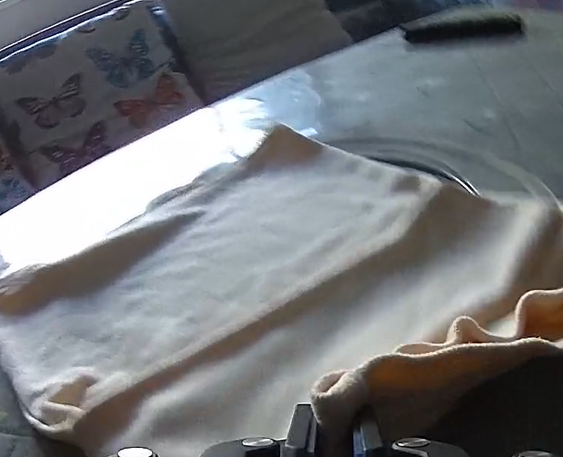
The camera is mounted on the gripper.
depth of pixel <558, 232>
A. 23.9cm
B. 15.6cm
A
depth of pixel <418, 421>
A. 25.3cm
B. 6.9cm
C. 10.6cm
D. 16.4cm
D
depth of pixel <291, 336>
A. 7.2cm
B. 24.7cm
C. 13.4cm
B
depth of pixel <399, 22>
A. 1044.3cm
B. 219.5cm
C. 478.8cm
B
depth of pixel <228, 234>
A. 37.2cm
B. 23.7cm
A
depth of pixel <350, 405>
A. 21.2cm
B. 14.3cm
B
